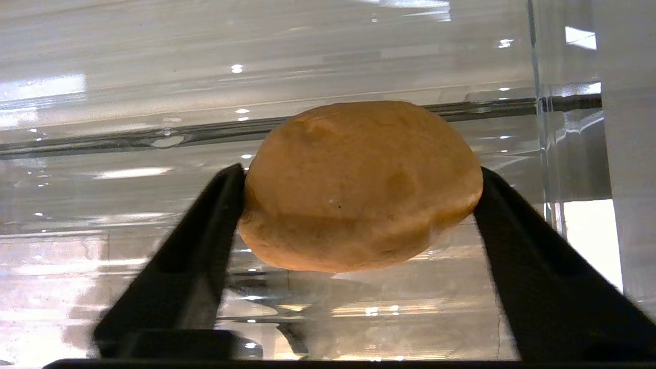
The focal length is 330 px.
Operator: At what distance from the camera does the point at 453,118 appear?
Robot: 18.5 cm.
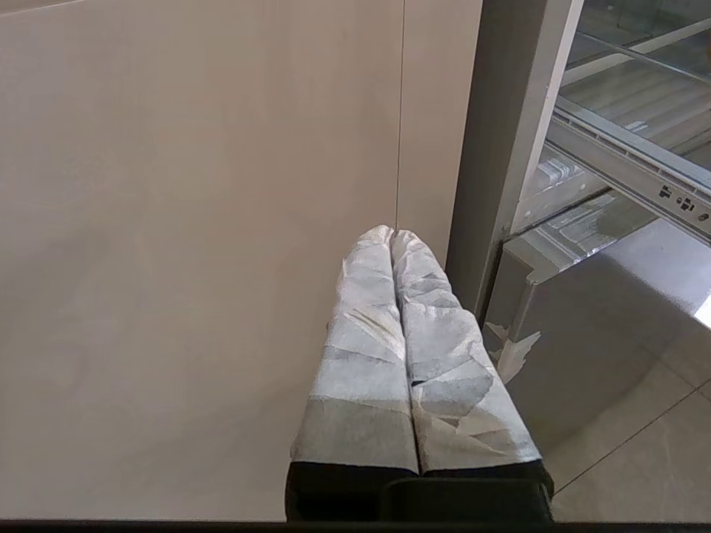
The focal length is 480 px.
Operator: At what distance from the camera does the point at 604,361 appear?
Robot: 75.5 cm.
